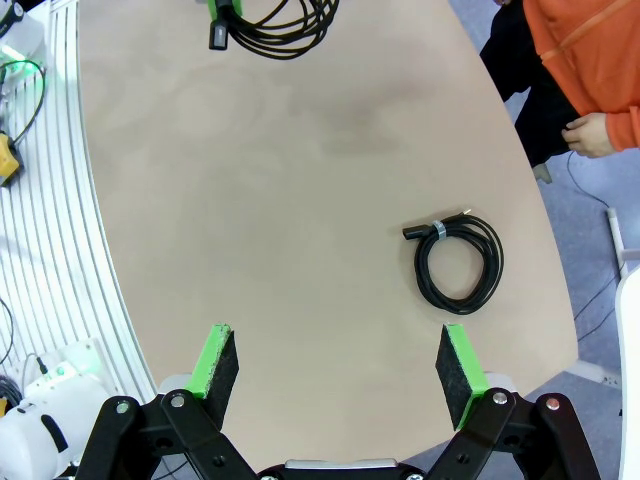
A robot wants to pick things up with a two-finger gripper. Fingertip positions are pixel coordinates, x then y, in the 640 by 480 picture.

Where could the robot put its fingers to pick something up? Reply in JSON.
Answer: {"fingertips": [[457, 206], [459, 247]]}

